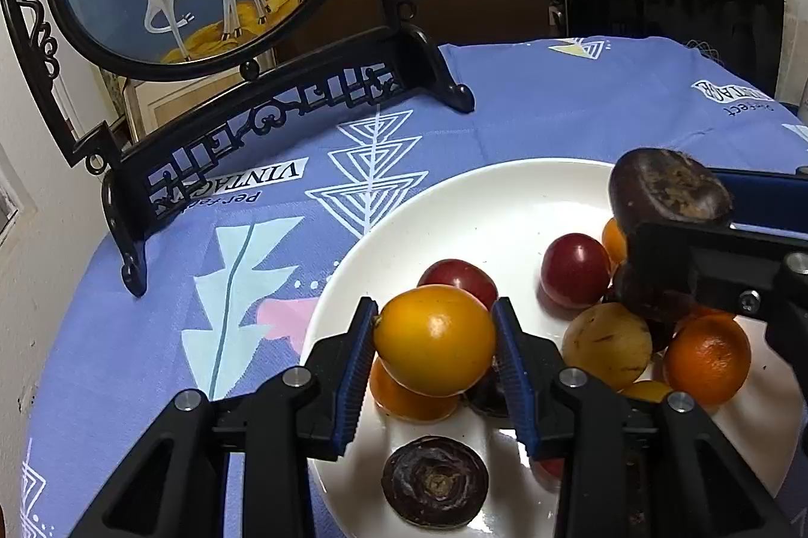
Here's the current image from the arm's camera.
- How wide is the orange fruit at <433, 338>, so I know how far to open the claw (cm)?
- About 3.5 cm.
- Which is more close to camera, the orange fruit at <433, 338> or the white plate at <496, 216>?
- The orange fruit.
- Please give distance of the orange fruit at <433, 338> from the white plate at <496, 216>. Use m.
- About 0.141 m.
